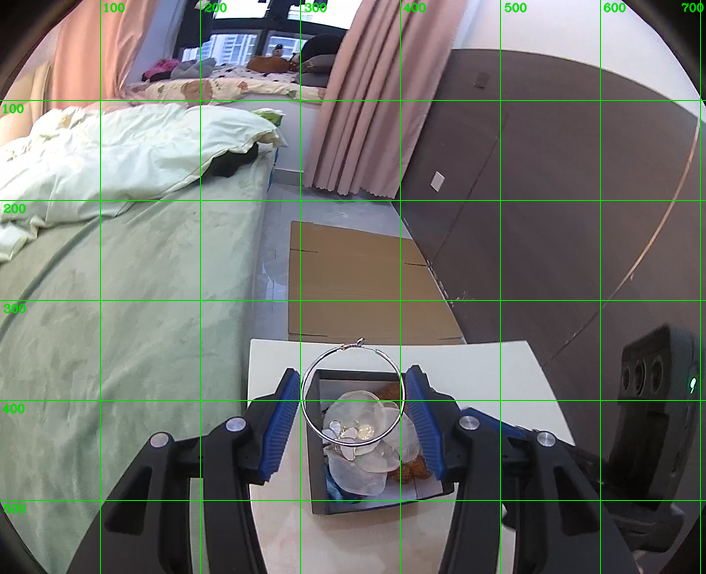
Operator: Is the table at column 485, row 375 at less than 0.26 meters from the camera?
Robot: nope
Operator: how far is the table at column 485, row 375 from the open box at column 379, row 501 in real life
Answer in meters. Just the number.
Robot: 0.235
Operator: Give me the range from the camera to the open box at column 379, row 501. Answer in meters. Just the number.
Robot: 0.190
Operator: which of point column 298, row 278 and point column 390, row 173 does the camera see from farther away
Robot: point column 390, row 173
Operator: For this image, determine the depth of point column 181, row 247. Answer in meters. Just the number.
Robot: 0.351
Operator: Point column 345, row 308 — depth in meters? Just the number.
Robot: 0.996
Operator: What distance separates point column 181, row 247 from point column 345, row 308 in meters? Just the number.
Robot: 0.695
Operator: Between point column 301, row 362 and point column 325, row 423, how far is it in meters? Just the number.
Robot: 0.079
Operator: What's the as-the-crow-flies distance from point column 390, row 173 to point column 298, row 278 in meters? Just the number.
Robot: 0.997
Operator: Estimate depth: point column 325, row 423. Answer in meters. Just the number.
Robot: 0.223
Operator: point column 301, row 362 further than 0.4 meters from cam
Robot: nope
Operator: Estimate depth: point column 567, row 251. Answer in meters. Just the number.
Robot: 0.618
